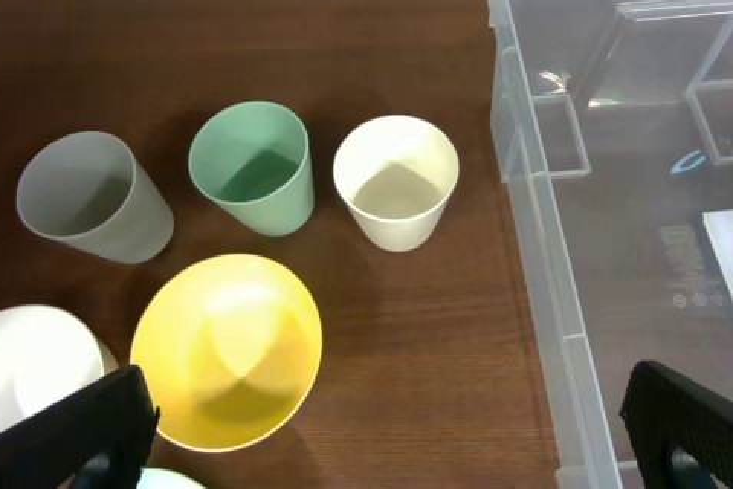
fingertip approach offset of the grey plastic cup at (92, 207) ... 25.4 centimeters
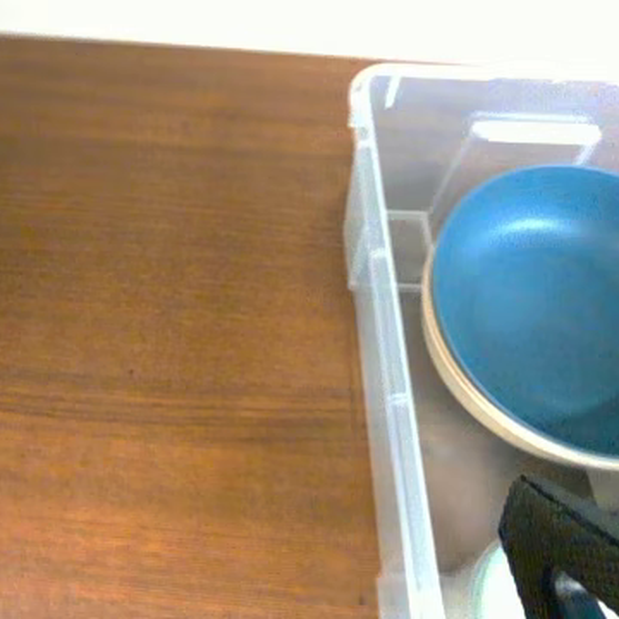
fingertip approach offset of the blue bowl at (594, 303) ... 29.1 centimeters
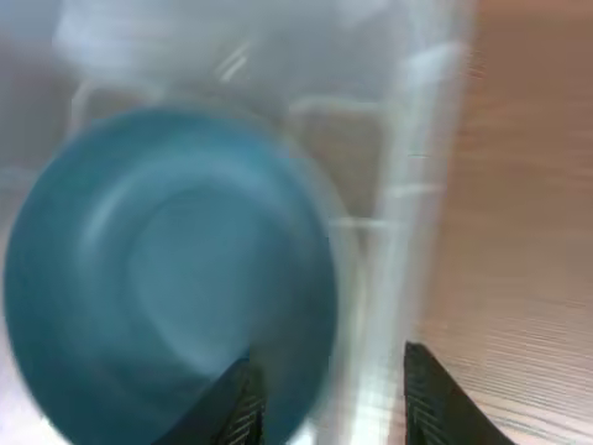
fingertip approach offset of the dark teal bowl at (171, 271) ... 15.1 centimeters
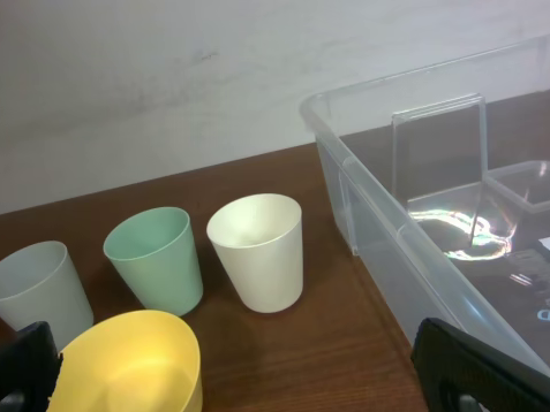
fingertip approach offset of the yellow bowl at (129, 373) ... 13.7 centimeters
